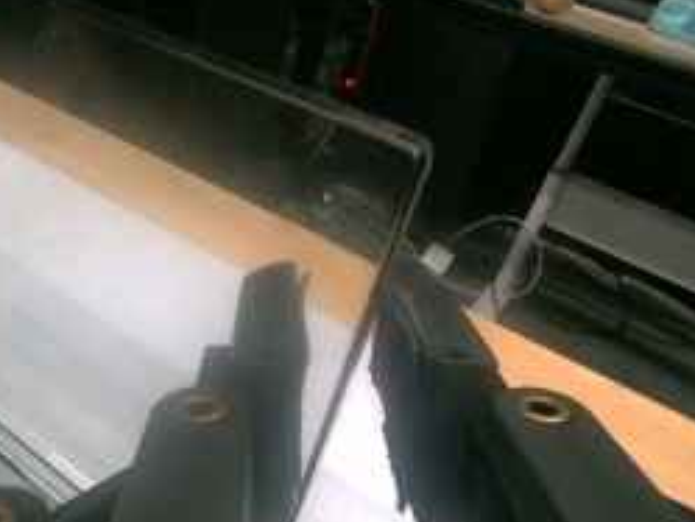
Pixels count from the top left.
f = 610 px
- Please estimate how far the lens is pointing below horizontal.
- Approx. 27°
